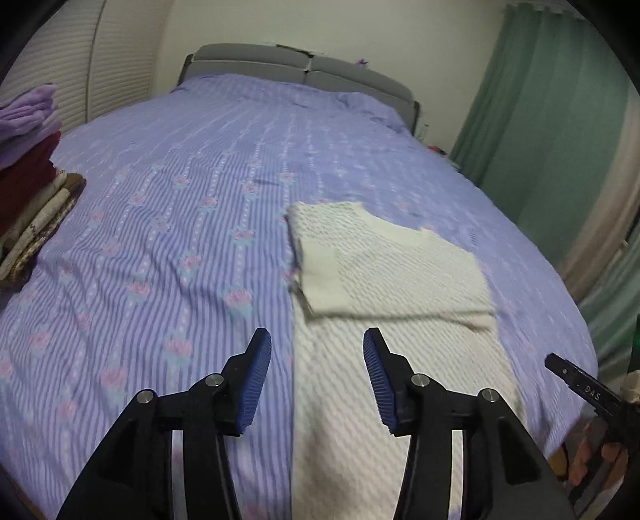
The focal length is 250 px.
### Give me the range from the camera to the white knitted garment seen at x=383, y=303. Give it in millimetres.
225

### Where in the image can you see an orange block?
Not found

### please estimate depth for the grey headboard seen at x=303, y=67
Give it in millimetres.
1310

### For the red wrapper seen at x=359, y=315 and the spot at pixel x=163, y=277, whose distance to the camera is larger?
Can't see any red wrapper

